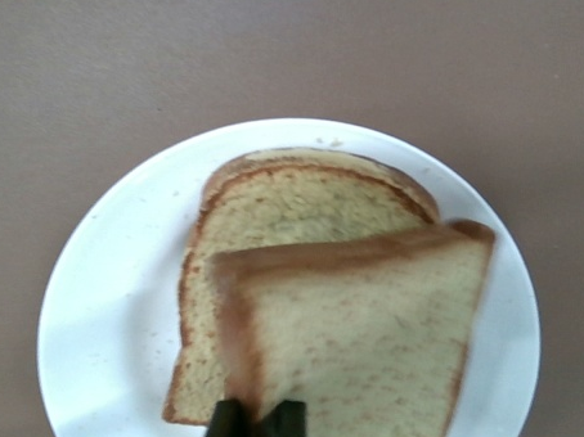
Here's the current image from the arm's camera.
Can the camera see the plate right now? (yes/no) yes
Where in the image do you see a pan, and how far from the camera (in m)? I can't see the pan here.
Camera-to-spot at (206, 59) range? 0.228 meters.
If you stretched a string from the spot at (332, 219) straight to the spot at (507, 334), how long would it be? That's roughly 0.102 meters.
